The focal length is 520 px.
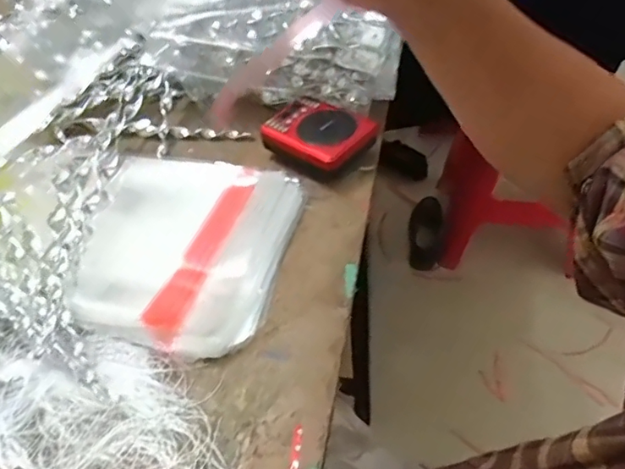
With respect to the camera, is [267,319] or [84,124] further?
[84,124]

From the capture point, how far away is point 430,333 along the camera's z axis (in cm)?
136.6

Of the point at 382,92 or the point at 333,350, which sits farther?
the point at 382,92

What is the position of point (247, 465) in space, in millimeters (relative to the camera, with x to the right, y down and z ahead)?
(-50, 176, 399)

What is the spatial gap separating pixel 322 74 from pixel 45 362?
1.485 ft

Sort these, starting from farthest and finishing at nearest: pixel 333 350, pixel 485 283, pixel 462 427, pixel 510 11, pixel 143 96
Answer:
pixel 485 283, pixel 462 427, pixel 143 96, pixel 333 350, pixel 510 11

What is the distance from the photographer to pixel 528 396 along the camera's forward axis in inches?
47.71

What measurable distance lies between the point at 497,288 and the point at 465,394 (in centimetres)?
29.3

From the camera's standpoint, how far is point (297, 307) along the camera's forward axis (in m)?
0.494

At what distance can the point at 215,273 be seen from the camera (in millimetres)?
523

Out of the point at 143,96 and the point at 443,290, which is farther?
the point at 443,290

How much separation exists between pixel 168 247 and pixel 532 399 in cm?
98.2

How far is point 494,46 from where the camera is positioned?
32.0 centimetres

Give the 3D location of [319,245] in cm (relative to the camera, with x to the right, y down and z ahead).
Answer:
(0.7, 1.1, 55.0)

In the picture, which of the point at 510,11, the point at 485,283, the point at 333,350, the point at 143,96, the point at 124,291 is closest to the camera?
the point at 510,11

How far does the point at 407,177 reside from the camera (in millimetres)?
1778

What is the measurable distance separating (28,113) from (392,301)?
992mm

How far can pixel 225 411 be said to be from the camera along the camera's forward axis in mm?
431

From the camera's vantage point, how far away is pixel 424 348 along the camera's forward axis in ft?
4.408

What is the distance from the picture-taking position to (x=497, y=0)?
0.305 meters

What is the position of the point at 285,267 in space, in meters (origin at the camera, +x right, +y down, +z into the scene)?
(-0.028, 0.034, 0.534)

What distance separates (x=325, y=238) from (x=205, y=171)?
177mm

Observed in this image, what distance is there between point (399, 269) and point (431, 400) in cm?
37.7
